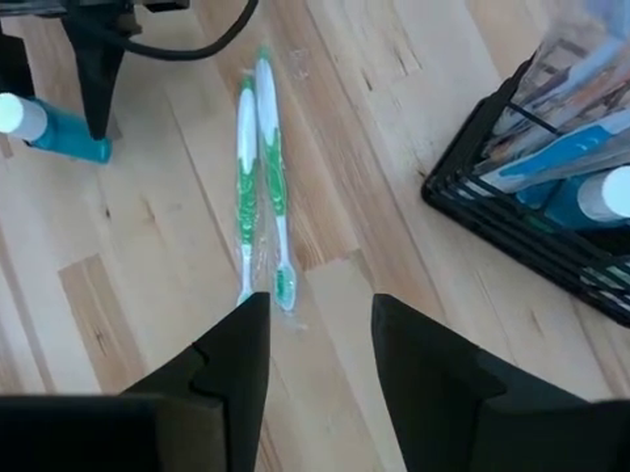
* **fingers to the toothbrushes near [273, 171] forward along the approach axis (cm):** 19.9
* **forward gap from the jaw tips along the gripper's axis to the holder near [571, 224] (cm):** 11.0
* **L/R of the holder near [571, 224] w.r.t. gripper:** right
* **side shift to align with the toothbrushes near [273, 171] (cm; use signs: + is left):** +1.6
